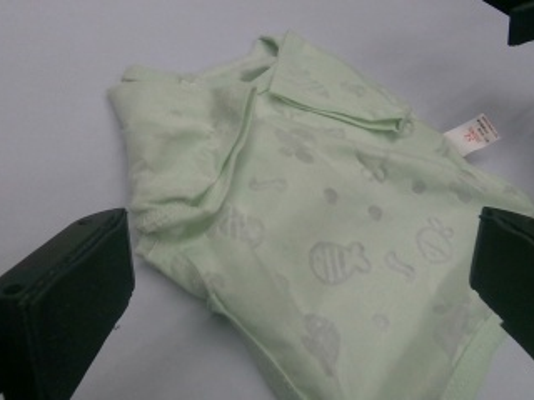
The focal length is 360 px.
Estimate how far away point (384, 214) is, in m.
0.20
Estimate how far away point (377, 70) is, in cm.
29.1
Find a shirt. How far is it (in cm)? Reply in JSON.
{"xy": [311, 207], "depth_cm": 19.2}
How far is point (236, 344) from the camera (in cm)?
14.4
